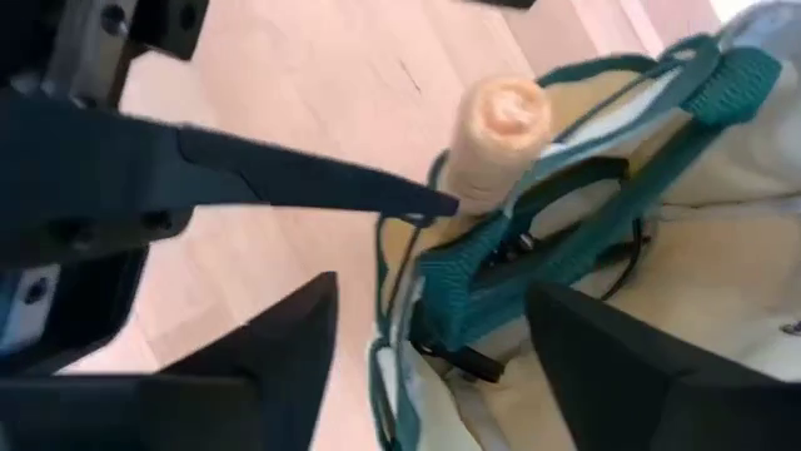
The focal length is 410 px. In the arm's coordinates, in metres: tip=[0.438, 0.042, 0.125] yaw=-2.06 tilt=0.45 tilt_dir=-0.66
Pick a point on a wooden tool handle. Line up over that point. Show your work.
Wooden tool handle: at (497, 119)
Where the gripper would land: (435, 291)
Gap right in the image ≈ 0.008 m
Gap up in the image ≈ 0.037 m
Image right, in the arm's axes = (cos(yaw), sin(yaw)) = (cos(-2.06), sin(-2.06)) = (-0.470, -0.883)
Image up, in the arm's axes = (-sin(yaw), cos(yaw)) = (0.883, -0.470)
Move = gap right · image right + gap up · image up = 0.008 · (-0.470, -0.883) + 0.037 · (0.883, -0.470) = (0.029, -0.024) m
Target = tip + move = (0.438, 0.042) + (0.029, -0.024) = (0.467, 0.018) m
Distance to move = √(0.029² + (-0.024)²) = 0.038 m
Already lined up (within 0.02 m)? 0.038 ≥ 0.02, so no
